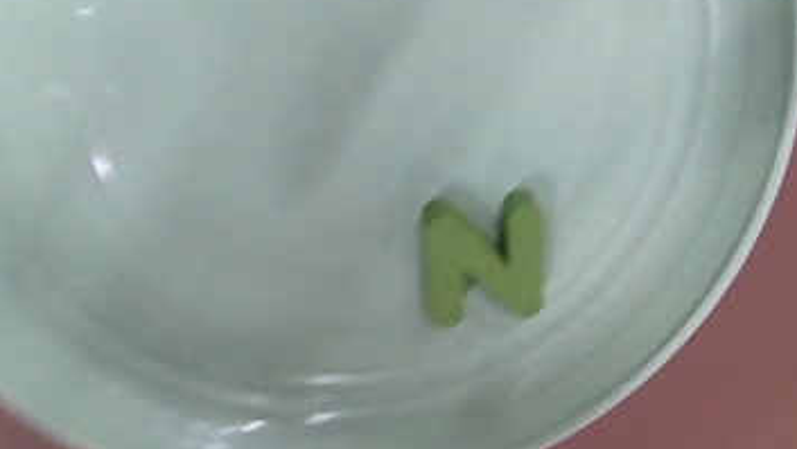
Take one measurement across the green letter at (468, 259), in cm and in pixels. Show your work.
Real size: about 3.1 cm
Endpoints: (422, 265), (546, 251)
Size in the image = sqrt((546 - 422)^2 + (265 - 251)^2) = 125 px
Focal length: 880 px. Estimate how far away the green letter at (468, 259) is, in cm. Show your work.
Depth = focal length * real size / size in the image = 880 * 3.1 / 125 = 21.8 cm
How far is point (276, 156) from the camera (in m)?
0.201
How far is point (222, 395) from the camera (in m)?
0.214
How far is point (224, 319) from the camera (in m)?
0.211
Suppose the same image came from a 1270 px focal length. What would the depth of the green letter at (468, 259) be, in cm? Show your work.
Depth = focal length * real size / size in the image = 1270 * 3.1 / 125 = 31.5 cm
